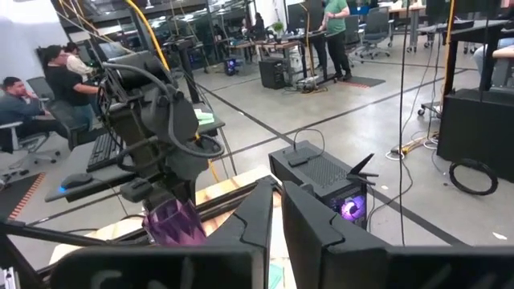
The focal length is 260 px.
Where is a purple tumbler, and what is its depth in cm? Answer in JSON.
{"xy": [172, 224], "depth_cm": 43.7}
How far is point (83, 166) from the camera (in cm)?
122.1
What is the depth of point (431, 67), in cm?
445.3
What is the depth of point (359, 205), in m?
1.209
